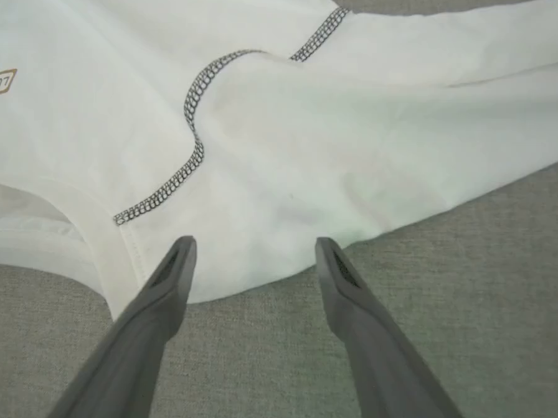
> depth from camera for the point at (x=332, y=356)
12.5 centimetres
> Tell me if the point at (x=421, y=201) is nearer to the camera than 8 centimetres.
no
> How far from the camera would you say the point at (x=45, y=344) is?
14.0 centimetres
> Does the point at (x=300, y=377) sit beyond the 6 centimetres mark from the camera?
yes
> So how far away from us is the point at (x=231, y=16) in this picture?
18.4 centimetres
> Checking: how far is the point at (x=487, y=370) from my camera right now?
11.8 centimetres
